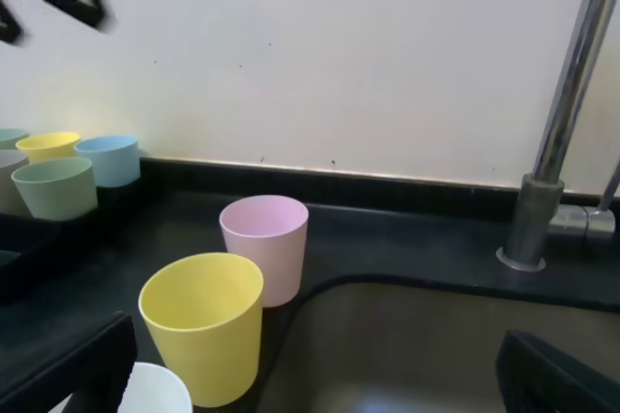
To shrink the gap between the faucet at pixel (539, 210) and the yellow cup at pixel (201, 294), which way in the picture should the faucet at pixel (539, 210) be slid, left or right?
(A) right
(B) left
B
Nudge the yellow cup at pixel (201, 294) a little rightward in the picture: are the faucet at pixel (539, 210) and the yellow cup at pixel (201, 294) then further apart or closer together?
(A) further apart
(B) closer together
B
